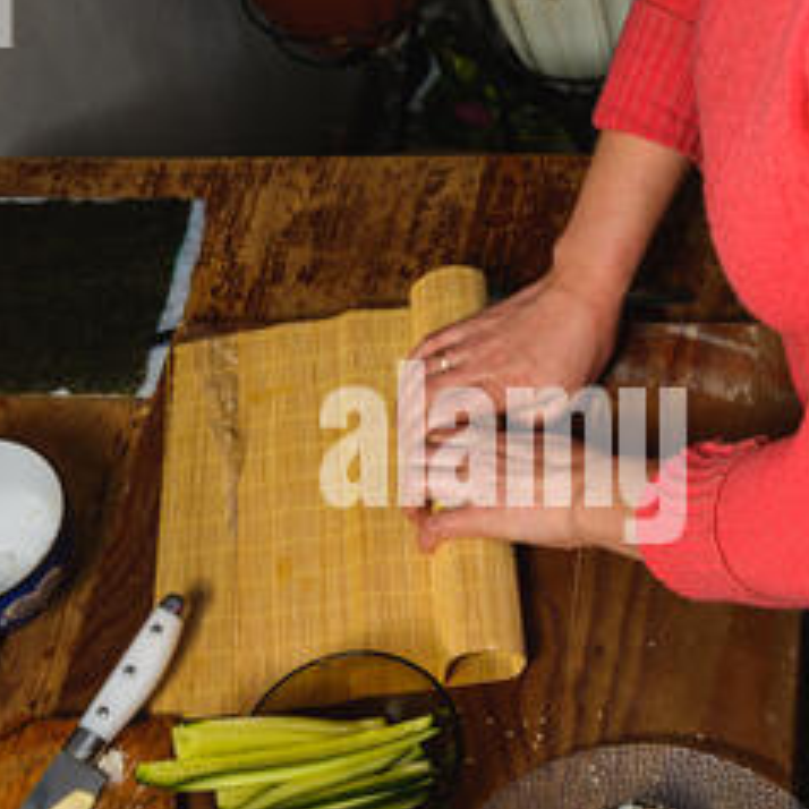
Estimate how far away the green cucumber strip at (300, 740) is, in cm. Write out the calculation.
Endpoints: (171, 741), (429, 725)
Physical span ~ 21.9 cm
Span in the image = sqrt((429 - 171)**2 + (741 - 725)**2) = 258 px
Focal length ~ 1330 px
Depth = focal length * physical span / span in the image = 1330 * 21.9 / 258 = 112.9 cm
